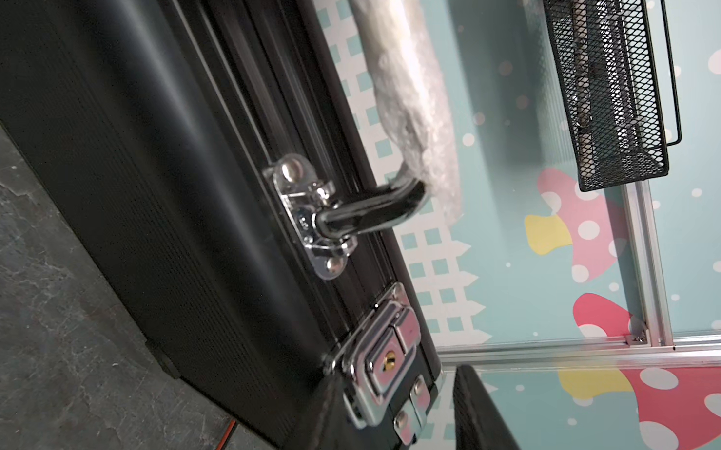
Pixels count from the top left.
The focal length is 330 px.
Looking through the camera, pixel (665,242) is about 19.0 inches away.
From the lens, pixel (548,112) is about 19.9 inches away.
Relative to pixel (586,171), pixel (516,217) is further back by 8.0 inches.
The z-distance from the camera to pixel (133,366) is 9.7 inches.
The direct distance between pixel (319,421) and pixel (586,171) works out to 16.2 inches.
